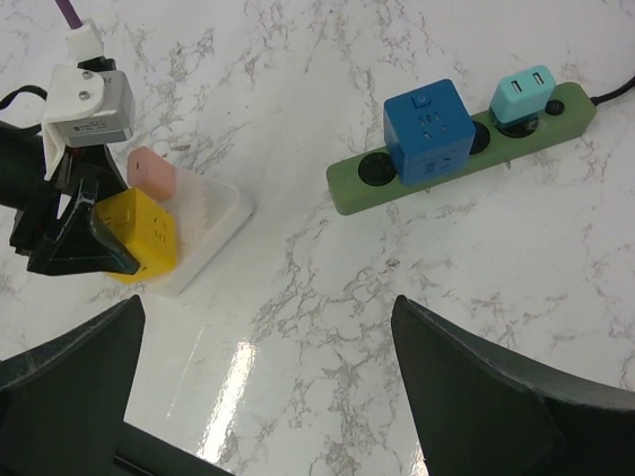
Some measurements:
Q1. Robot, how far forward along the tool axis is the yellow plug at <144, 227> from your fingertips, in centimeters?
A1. 17.7 centimeters

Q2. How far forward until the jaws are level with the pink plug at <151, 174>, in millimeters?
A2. 255 millimeters

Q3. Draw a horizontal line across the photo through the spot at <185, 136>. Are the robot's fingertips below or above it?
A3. Below

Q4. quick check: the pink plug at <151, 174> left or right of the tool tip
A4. Left

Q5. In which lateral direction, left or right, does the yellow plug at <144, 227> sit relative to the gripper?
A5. Left

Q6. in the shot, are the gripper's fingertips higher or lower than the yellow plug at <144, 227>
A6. Lower

